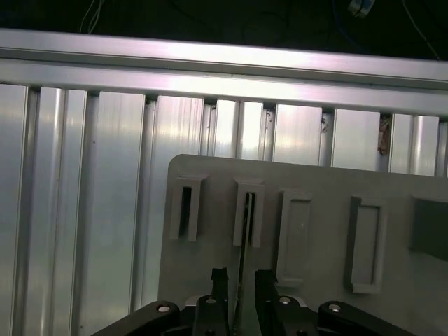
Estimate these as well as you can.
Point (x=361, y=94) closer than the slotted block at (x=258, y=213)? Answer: no
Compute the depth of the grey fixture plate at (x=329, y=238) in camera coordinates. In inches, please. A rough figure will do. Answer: 7
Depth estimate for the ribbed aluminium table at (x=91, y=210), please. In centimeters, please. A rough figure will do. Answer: 19
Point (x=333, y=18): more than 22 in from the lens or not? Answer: yes
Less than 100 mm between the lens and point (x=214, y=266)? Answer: no
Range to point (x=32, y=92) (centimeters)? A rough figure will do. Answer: 19
